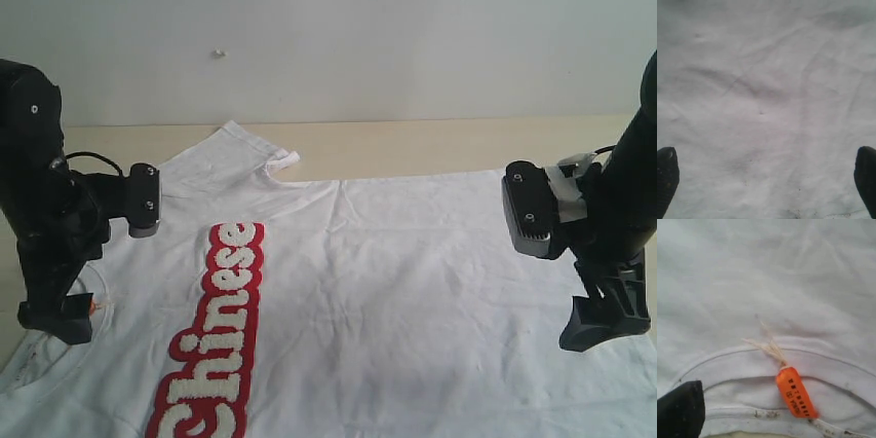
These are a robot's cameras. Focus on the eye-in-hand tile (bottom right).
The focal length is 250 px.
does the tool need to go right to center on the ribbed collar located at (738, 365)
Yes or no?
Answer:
No
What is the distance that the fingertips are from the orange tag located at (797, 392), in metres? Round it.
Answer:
About 0.04 m
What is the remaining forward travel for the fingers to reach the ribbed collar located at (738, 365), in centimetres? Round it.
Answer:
About 5 cm
